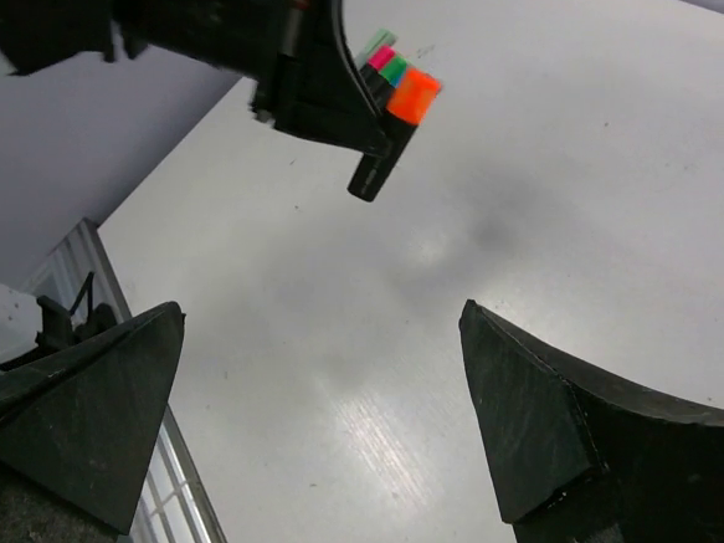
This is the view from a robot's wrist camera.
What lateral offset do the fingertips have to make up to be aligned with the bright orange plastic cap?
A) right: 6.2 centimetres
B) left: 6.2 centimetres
A)

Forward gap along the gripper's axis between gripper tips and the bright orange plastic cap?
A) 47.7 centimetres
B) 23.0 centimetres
B)

